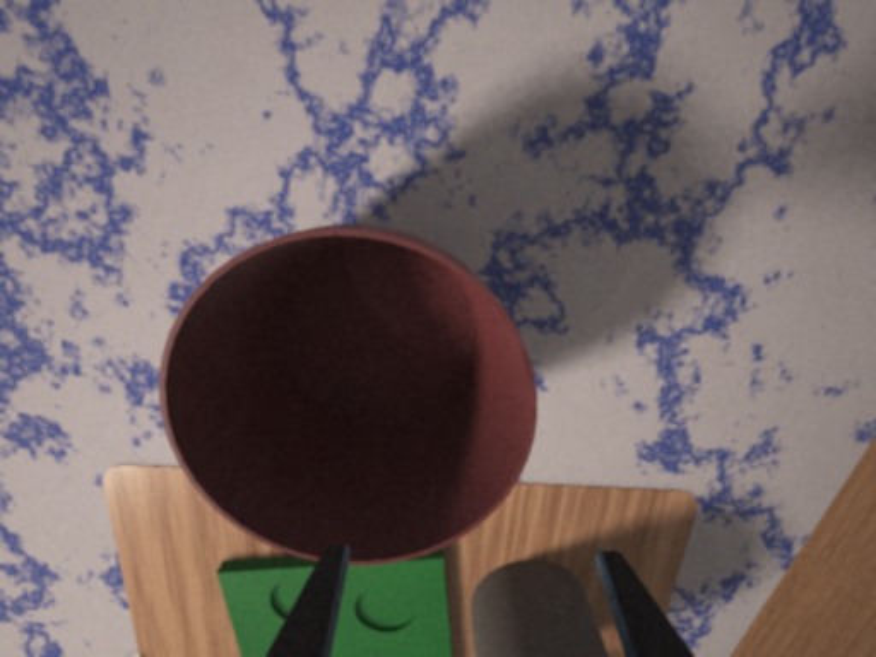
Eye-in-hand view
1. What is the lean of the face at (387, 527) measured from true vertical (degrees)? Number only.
3
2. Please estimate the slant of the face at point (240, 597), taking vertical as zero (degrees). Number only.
90
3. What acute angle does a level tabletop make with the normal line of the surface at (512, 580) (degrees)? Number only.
0
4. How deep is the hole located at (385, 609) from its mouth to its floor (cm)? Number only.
0.4
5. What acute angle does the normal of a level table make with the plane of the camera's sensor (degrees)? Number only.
72
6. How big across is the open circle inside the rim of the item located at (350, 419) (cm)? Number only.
13.1
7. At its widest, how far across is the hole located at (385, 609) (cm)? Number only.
4.3
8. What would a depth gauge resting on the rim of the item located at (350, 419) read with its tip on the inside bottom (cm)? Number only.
8.9
